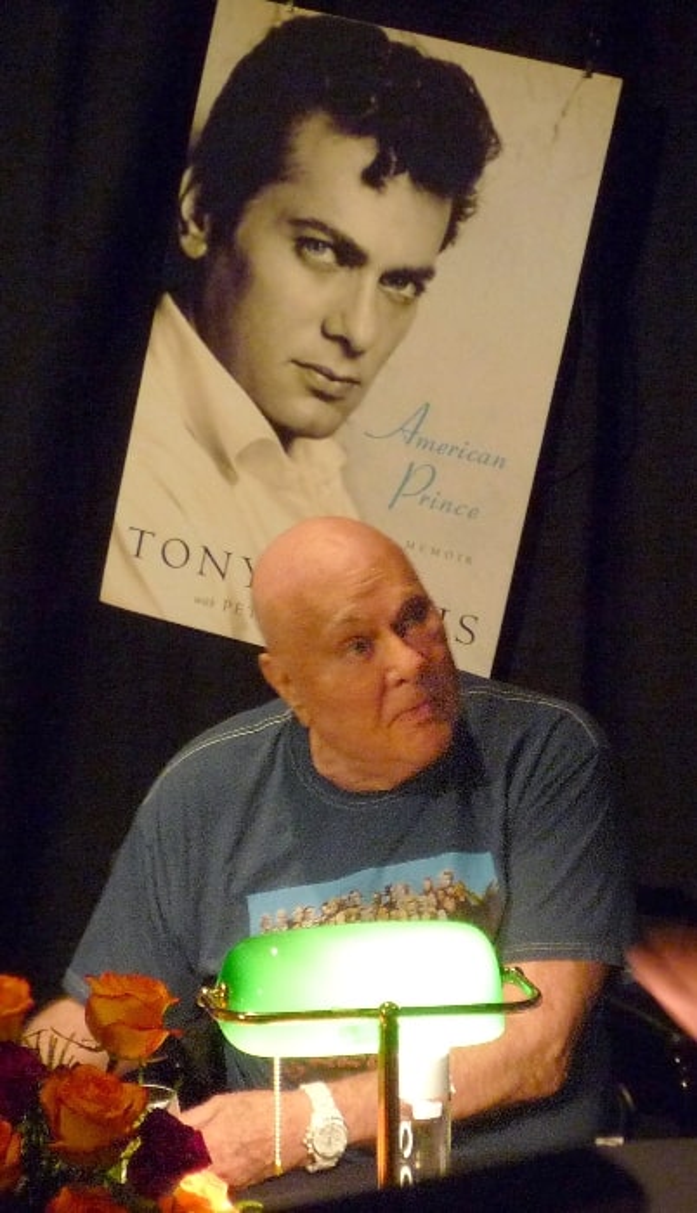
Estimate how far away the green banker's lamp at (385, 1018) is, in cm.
295.1
